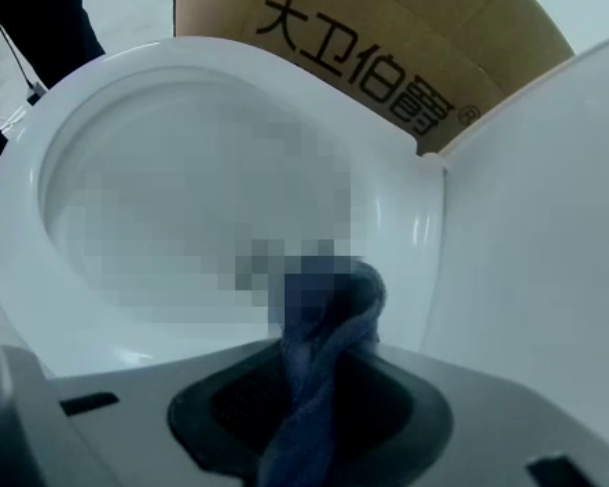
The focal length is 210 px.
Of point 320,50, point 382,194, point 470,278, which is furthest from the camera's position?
point 320,50

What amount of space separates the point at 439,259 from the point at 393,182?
3.41 inches

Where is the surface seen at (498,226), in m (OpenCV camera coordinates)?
(0.145, -0.012, 0.120)

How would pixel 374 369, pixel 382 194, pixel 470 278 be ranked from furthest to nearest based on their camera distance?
1. pixel 382 194
2. pixel 470 278
3. pixel 374 369

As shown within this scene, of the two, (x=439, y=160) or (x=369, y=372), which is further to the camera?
(x=439, y=160)

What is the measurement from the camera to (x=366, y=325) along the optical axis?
95mm

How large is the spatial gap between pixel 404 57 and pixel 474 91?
11.5cm

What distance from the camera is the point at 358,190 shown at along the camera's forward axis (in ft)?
0.634

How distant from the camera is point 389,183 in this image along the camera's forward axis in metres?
0.192

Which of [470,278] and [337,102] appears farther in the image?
[337,102]

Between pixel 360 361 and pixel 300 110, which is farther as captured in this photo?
pixel 300 110

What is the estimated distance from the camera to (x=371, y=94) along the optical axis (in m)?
0.287

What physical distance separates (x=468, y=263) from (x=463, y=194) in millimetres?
76

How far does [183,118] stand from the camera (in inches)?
7.59

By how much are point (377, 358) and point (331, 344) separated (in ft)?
0.073

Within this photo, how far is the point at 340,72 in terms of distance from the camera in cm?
27.8

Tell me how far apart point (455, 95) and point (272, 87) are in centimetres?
26.5

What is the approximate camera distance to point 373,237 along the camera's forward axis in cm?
17.6

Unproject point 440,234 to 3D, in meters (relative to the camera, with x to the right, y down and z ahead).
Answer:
(0.123, -0.008, 0.166)

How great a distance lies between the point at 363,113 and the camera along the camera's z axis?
0.220 meters

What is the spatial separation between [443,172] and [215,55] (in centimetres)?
30.6

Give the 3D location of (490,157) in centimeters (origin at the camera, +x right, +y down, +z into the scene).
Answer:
(17.7, -8.2, 14.8)

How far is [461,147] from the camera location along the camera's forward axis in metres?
0.194
